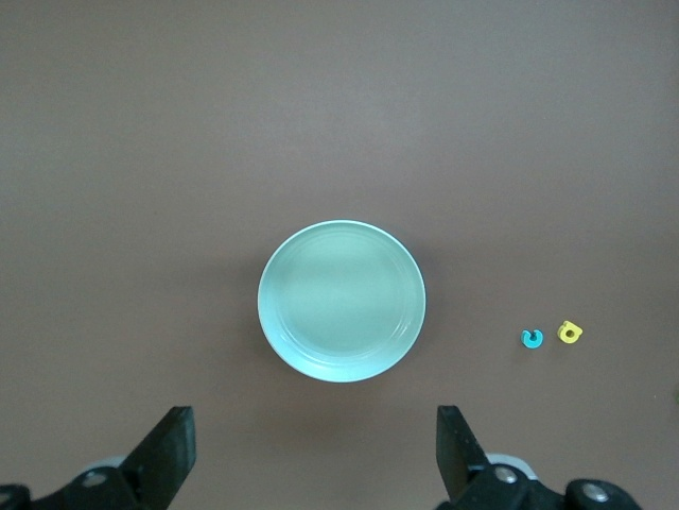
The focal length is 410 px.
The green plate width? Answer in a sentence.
Edge to edge, the green plate spans 197 millimetres.
